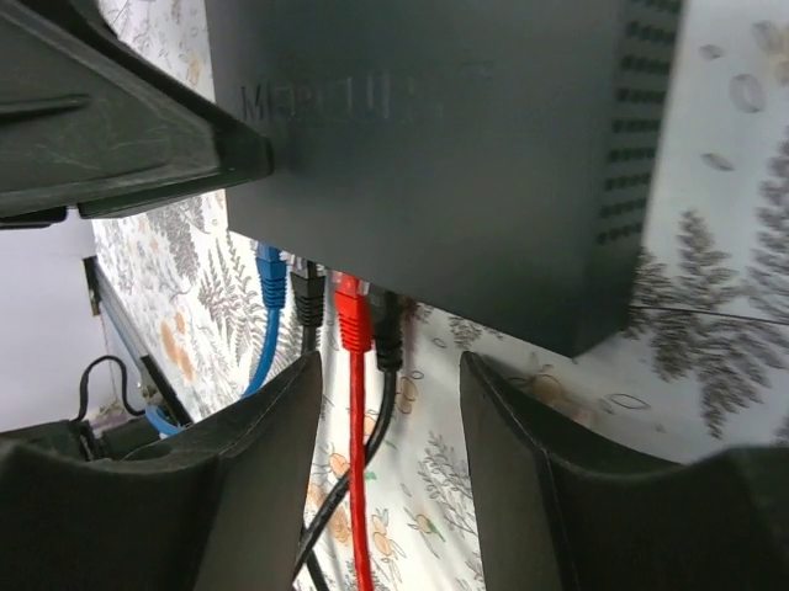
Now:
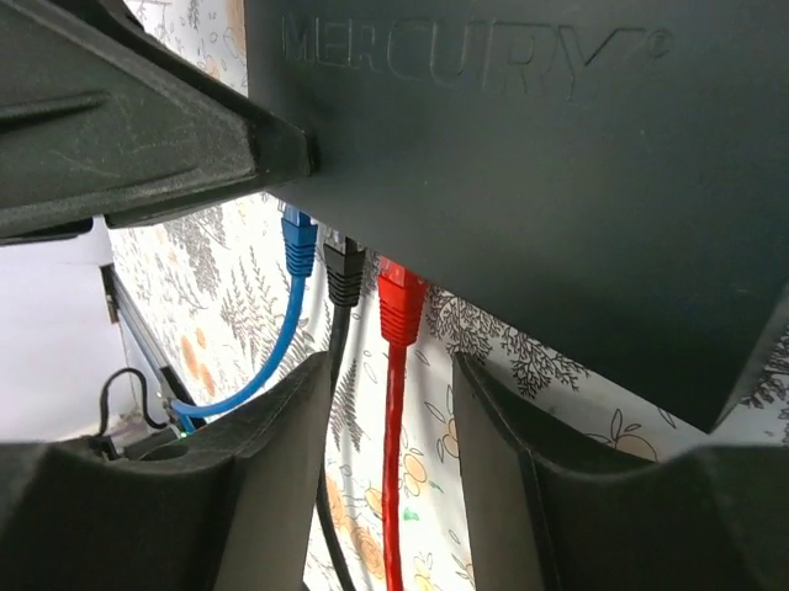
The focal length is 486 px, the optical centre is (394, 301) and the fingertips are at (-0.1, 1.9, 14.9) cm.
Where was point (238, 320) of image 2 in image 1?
[215, 302]
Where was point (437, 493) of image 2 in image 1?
[390, 450]
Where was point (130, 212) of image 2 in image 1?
[105, 201]
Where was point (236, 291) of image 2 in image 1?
[213, 273]
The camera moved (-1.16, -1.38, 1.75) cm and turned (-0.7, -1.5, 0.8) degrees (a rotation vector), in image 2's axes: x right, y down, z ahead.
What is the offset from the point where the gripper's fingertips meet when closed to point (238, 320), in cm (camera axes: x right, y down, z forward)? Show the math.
Match in image 1: (215, 302)
Lens distortion: small
Corrected for the turn = (215, 302) rotated by (0.7, 1.5, -0.8) degrees = (229, 298)
Shift in y = 298 - 320 = -22 px
Pixels from centre = 298 - 301 = -3 px
Depth = (focal length * move down - pixels from centre * move ahead) / shift = (486 * (-1.38) - (-3) * 1.75) / (-22) = (-670.68 - (-5.25)) / (-22) = -665.43 / (-22) = 30.2 cm
Right of the camera = (x - centre x) * depth / focal length = (238 - 394) * 30.2 / 486 = -9.7 cm
Down from the camera = (y - centre y) * depth / focal length = (320 - 301) * 30.2 / 486 = 1.2 cm
Offset = (right, down, depth) - fingertips = (-9.7, 1.2, 30.2) - (-0.1, 1.9, 14.9) = (-9.6, -0.7, 15.3) cm
If I closed now, would that point be between the fingertips? no
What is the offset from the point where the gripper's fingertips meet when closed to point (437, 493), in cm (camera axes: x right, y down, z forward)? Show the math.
Match in image 1: (390, 450)
Lens distortion: small
Corrected for the turn = (390, 450) rotated by (0.7, 1.5, -0.8) degrees = (405, 444)
Shift in y = 444 - 493 = -49 px
Pixels from centre = 444 - 301 = 143 px
Depth = (focal length * move down - pixels from centre * move ahead) / shift = (486 * (-1.38) - 143 * 1.75) / (-49) = (-670.68 - 250.25) / (-49) = -920.93 / (-49) = 18.8 cm
Right of the camera = (x - centre x) * depth / focal length = (437 - 394) * 18.8 / 486 = 1.7 cm
Down from the camera = (y - centre y) * depth / focal length = (493 - 301) * 18.8 / 486 = 7.4 cm
Offset = (right, down, depth) - fingertips = (1.7, 7.4, 18.8) - (-0.1, 1.9, 14.9) = (1.8, 5.5, 3.9) cm
If I closed now, would that point be between the fingertips? no
